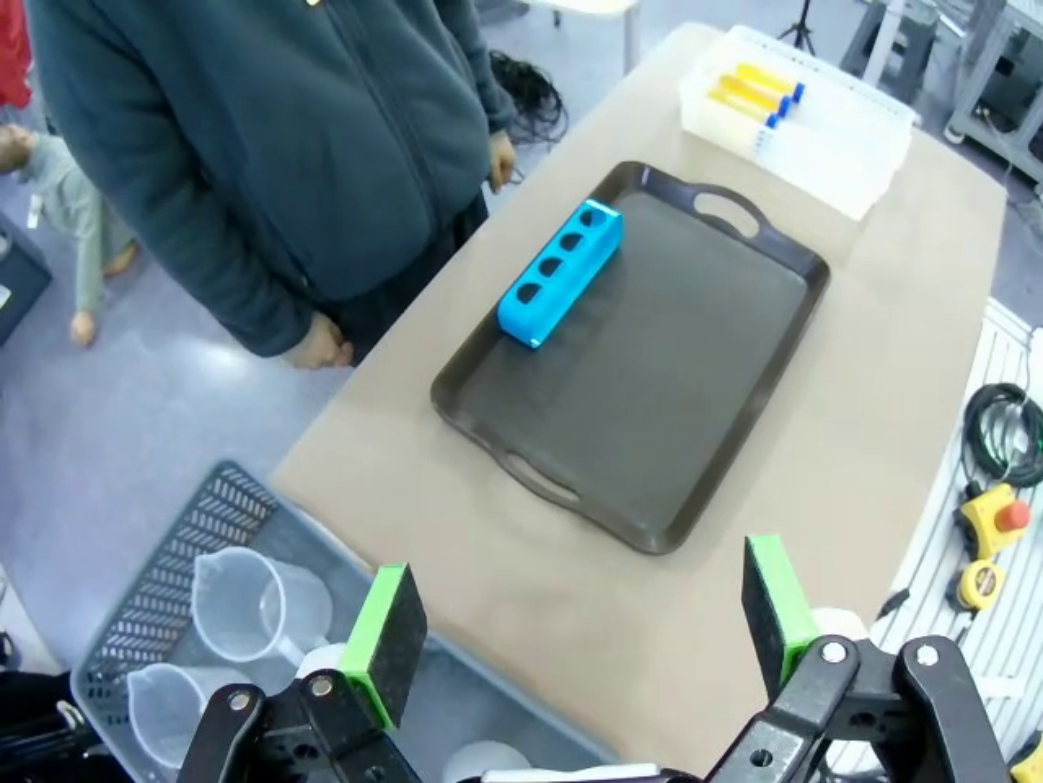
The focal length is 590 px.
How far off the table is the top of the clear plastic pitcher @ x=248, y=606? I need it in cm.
about 12.2 centimetres
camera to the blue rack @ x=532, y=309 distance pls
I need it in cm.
about 57.1 centimetres
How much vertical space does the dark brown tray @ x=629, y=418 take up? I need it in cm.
about 1.7 centimetres
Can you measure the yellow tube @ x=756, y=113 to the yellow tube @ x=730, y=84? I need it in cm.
about 7.8 centimetres
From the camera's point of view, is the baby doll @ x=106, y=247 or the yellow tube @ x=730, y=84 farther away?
the baby doll
